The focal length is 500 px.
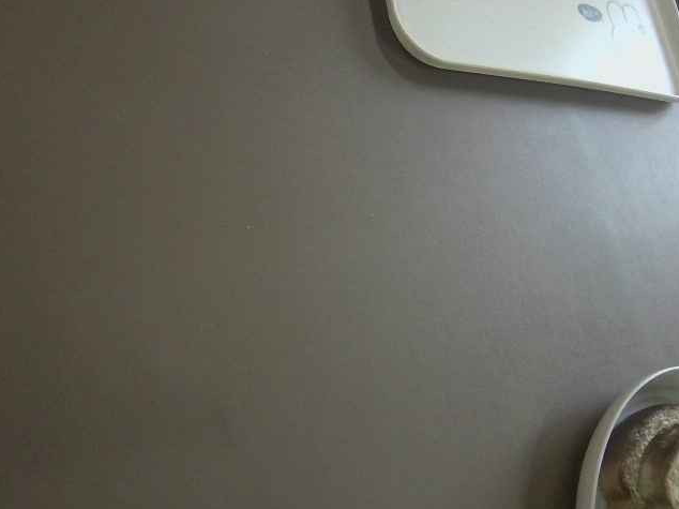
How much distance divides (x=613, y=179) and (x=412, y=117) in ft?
0.561

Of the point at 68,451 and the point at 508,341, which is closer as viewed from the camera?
the point at 68,451

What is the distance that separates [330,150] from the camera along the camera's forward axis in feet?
0.918

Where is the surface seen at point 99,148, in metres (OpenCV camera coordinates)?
(-0.111, -0.049, 0.231)

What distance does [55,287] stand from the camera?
20.9 centimetres

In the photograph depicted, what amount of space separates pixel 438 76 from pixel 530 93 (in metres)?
0.079

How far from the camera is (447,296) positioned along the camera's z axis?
285mm

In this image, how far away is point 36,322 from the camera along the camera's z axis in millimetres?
203

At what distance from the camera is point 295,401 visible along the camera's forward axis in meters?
0.235

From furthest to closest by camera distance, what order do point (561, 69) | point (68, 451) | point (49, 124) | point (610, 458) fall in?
point (561, 69) → point (610, 458) → point (49, 124) → point (68, 451)

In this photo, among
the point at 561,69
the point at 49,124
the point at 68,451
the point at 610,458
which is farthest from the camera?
the point at 561,69

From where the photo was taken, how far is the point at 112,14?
0.822ft

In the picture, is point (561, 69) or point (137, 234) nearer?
point (137, 234)

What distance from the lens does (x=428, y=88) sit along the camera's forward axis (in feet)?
1.053

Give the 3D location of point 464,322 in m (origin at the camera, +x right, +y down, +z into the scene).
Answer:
(0.071, 0.039, 0.284)

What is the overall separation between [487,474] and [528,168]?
19.6 cm

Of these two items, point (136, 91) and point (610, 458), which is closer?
point (136, 91)

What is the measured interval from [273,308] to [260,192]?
0.198 ft

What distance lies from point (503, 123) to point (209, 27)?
198 mm

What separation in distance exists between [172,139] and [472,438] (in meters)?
0.220

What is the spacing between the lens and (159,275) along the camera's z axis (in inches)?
8.90

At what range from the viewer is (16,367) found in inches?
7.71

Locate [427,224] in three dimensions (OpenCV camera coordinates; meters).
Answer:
(0.052, -0.018, 0.293)
